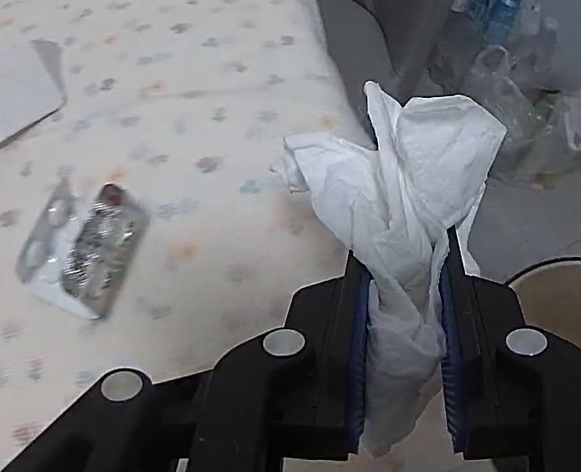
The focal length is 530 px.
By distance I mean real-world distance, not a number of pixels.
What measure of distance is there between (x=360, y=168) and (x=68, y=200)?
12.3cm

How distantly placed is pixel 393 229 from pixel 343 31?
63.5 cm

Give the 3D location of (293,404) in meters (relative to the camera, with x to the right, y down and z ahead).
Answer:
(0.000, 0.027, 0.081)

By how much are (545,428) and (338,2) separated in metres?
0.743

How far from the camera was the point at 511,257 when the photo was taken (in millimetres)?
969

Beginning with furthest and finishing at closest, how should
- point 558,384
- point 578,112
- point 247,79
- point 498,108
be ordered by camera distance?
point 498,108
point 578,112
point 247,79
point 558,384

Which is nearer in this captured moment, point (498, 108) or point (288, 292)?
point (288, 292)

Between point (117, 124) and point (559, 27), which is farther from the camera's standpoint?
point (559, 27)

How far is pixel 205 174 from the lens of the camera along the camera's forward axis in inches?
8.02

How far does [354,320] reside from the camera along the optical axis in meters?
0.094

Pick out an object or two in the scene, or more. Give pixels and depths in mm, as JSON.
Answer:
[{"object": "tabletop", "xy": [160, 7], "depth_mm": 259}, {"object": "torn blister pack", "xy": [86, 246], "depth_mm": 161}, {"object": "crumpled white tissue", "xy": [400, 178], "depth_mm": 109}]

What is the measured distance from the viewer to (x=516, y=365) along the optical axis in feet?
0.249

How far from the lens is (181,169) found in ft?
0.675

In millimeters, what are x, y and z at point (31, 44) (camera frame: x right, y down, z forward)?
(-127, -81, 219)

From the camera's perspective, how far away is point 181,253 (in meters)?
0.188

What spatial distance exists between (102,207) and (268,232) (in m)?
0.059

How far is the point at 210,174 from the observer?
0.204 m

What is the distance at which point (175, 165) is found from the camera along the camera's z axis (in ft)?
0.679
